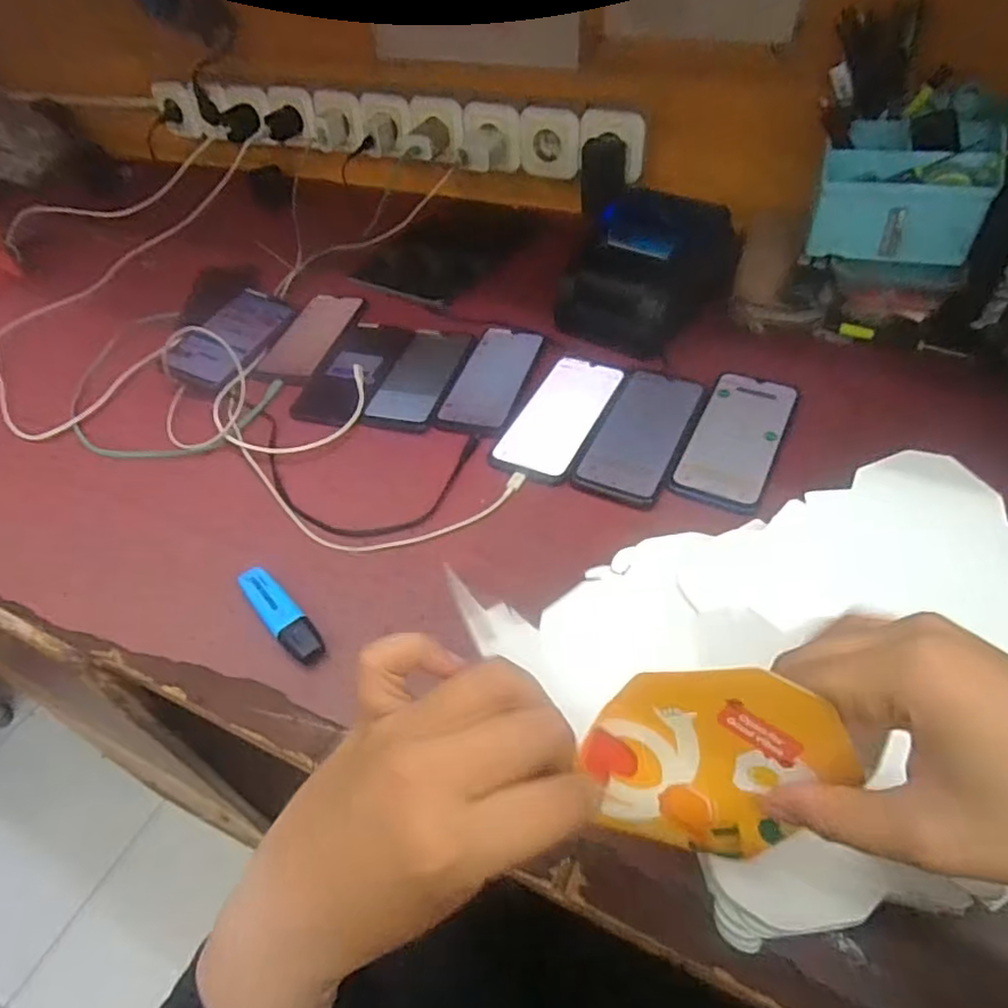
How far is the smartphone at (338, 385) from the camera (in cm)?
70.6
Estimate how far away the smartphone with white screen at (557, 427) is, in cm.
63.2
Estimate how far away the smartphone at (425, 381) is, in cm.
69.5
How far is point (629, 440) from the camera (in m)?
0.61
